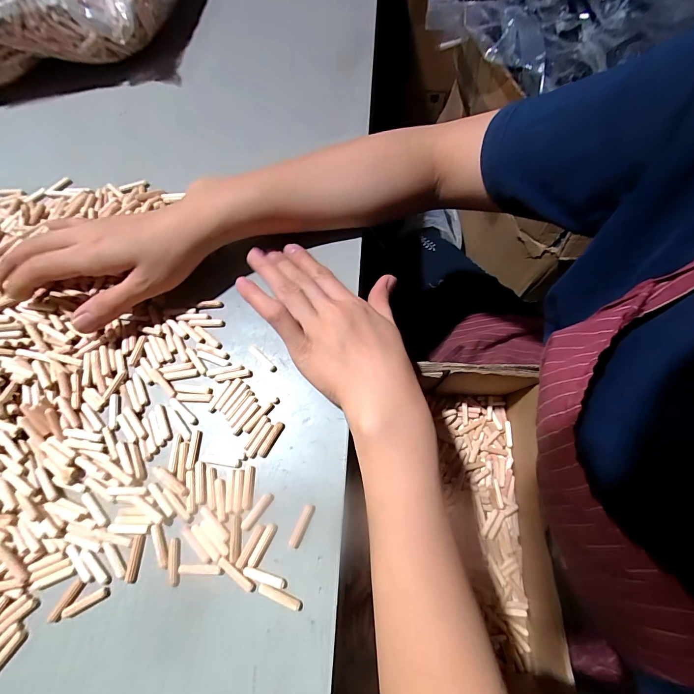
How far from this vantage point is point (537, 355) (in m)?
0.451

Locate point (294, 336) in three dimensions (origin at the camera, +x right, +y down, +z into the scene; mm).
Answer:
(-38, -7, 250)

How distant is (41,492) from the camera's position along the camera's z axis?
0.254m

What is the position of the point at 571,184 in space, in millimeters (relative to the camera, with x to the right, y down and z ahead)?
(160, -116, 245)

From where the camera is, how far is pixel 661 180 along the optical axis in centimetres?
21.1

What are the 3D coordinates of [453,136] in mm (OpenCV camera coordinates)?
(97, -190, 310)

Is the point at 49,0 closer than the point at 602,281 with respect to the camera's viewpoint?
No

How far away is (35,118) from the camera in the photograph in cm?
46.5

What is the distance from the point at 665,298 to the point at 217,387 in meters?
0.314

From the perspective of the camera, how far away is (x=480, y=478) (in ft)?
1.201

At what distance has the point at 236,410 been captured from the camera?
10.84 inches

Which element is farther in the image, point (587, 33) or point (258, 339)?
point (587, 33)

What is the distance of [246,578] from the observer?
0.232 m

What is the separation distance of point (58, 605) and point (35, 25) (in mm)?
589

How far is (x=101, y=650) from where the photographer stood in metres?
0.225

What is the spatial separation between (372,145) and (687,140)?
0.714ft

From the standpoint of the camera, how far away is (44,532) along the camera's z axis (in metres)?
0.245

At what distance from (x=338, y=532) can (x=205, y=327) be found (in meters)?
0.201

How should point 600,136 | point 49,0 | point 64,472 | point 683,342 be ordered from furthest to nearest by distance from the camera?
point 49,0, point 64,472, point 600,136, point 683,342

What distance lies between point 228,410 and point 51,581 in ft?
0.526

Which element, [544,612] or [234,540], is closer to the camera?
[234,540]

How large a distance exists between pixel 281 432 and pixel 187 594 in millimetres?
122

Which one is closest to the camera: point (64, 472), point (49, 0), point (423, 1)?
point (64, 472)
